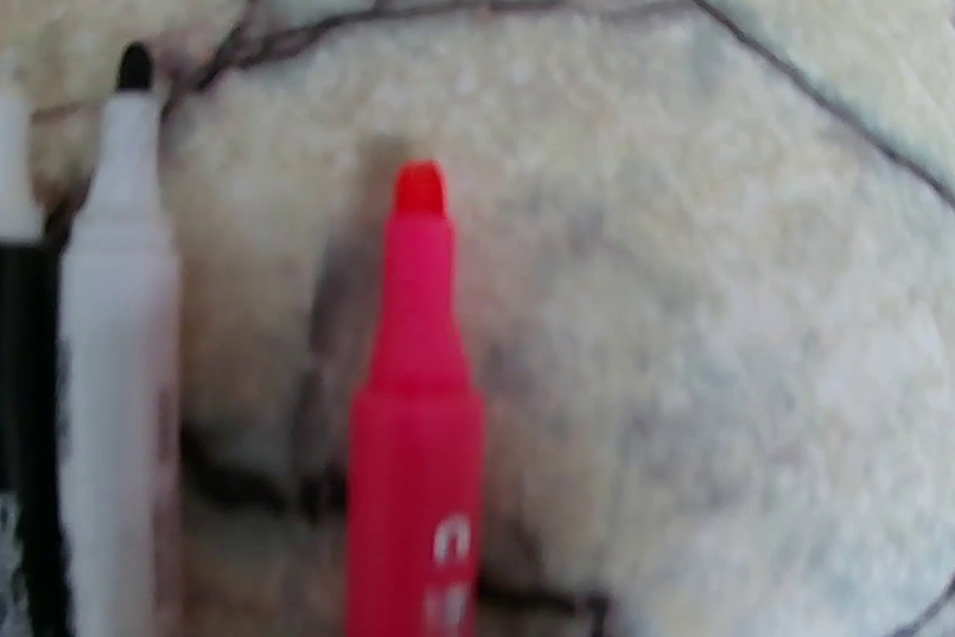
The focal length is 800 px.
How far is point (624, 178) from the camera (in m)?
0.093
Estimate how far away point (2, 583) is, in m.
0.086
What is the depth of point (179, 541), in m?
0.092
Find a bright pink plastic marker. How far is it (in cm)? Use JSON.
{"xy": [419, 418], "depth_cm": 8.3}
